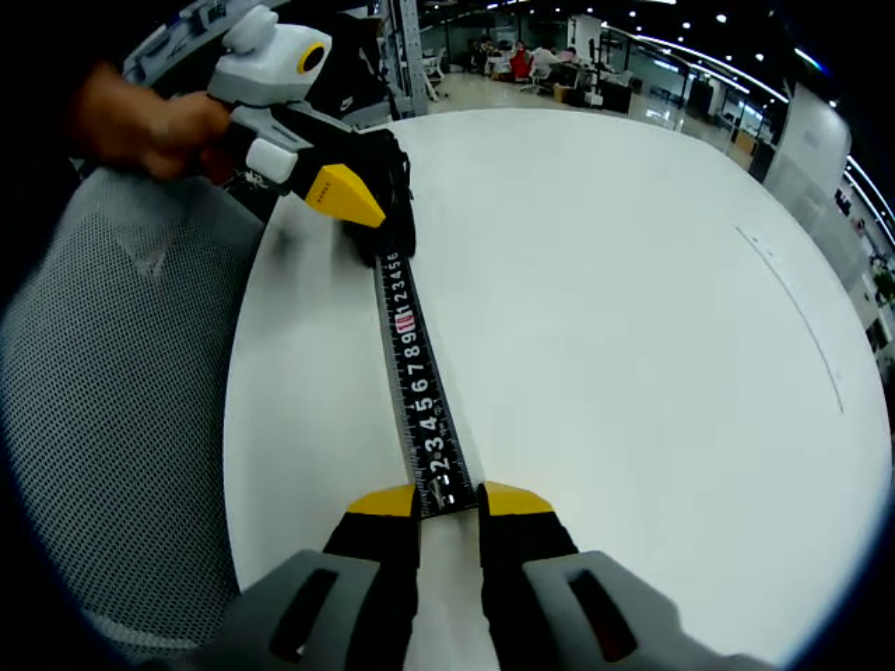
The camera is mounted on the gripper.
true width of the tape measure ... 2.4 centimetres
